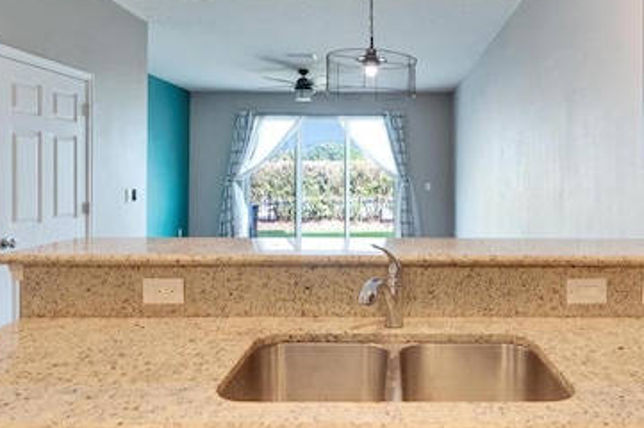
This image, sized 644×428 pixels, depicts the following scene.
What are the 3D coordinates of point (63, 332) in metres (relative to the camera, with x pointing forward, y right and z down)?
(1.44, -0.61, 0.28)

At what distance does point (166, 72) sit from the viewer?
6485mm

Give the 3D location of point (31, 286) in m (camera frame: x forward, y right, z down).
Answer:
(1.58, -0.75, 0.19)

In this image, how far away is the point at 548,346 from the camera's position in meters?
1.18

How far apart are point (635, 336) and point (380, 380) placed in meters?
0.63

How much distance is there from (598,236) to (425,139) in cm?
555

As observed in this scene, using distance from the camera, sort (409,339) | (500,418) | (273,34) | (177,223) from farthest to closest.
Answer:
(177,223), (273,34), (409,339), (500,418)

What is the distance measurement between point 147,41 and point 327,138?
3.62 meters

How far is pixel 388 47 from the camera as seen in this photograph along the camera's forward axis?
4.86 meters

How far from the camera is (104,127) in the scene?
4069mm

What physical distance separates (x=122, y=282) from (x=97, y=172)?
2.70 meters

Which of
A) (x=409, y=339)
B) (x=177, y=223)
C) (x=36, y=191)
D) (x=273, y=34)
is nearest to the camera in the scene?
(x=409, y=339)

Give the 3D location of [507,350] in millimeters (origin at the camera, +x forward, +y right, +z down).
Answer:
(1300, 459, 334)

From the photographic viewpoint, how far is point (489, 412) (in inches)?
35.1

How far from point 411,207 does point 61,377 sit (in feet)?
22.1

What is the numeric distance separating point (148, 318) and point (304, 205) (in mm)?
6539

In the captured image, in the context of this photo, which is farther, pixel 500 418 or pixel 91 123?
pixel 91 123

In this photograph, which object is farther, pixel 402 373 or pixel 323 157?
pixel 323 157

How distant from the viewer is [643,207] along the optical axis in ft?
5.94

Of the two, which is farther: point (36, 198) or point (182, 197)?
point (182, 197)

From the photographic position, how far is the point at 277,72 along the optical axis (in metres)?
6.16

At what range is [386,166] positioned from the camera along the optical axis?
772cm

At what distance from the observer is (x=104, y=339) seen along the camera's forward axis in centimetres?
137
